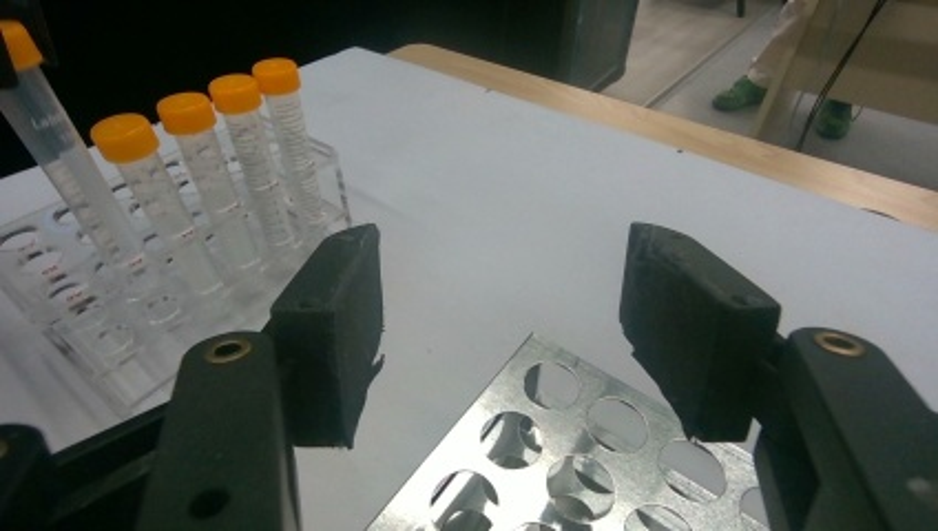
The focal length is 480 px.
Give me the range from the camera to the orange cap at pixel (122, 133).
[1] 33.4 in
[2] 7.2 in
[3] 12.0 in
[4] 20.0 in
[2]
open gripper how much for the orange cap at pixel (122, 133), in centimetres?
2.0 cm
